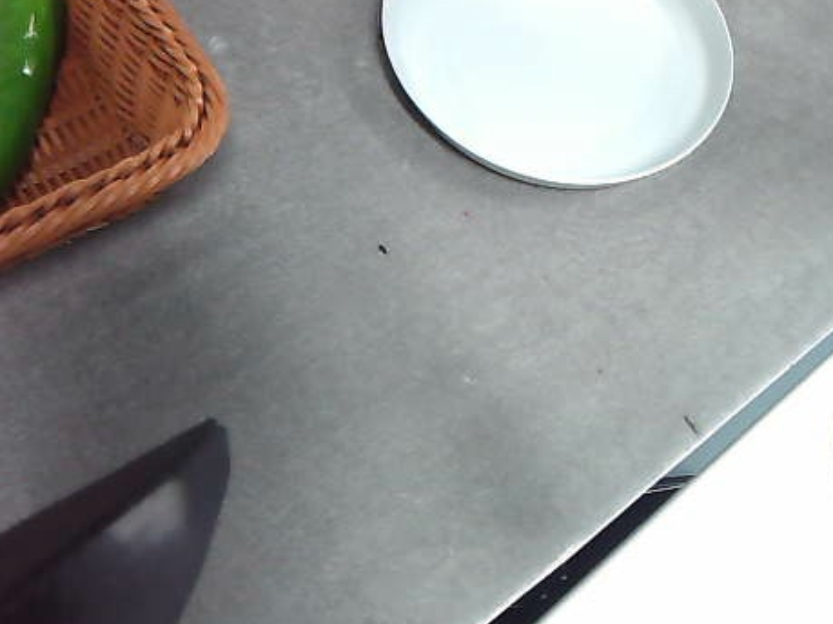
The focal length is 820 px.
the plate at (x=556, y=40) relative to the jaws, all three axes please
Right: 1.0 cm; up: 1.7 cm; forward: 34.6 cm.
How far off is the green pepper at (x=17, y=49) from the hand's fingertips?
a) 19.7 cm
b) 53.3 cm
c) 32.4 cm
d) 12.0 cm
c
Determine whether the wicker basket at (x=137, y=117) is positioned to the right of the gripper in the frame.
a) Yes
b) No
b
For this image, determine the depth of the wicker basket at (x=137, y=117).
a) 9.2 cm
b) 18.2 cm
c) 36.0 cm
c
